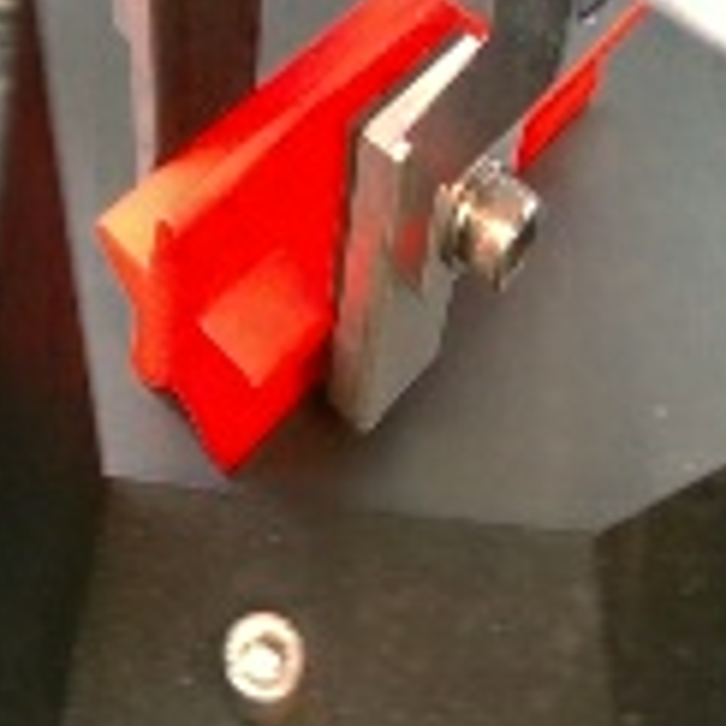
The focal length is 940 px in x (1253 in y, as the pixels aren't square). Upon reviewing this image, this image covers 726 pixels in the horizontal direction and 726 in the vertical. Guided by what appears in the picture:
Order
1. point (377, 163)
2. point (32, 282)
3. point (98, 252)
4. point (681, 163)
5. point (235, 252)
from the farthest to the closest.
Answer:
point (681, 163) > point (98, 252) > point (235, 252) > point (377, 163) > point (32, 282)

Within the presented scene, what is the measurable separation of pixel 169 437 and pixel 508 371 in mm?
56

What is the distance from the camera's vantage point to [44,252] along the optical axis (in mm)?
94

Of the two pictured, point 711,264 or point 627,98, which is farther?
point 627,98

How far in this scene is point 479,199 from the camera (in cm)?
12.7

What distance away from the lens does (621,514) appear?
147 millimetres

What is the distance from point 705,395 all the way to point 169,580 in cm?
9.1

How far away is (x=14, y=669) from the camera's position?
0.298ft

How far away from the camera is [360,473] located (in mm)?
146

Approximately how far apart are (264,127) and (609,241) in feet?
0.224

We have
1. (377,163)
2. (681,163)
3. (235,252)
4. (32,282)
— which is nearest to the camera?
(32,282)

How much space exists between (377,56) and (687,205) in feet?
0.217

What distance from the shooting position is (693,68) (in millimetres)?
204

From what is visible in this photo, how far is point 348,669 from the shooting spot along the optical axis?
0.398 ft

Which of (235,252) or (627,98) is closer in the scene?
(235,252)

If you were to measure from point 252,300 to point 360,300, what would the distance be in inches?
0.75

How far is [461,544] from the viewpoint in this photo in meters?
0.133

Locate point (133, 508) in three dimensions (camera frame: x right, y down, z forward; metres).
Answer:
(-0.033, 0.016, 0.130)

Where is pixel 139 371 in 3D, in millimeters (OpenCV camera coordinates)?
(-36, 1, 147)

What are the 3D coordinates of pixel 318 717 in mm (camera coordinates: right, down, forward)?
(-6, 34, 117)

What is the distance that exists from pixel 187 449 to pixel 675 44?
12.6 cm

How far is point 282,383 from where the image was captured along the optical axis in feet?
0.460

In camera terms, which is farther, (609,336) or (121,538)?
(609,336)
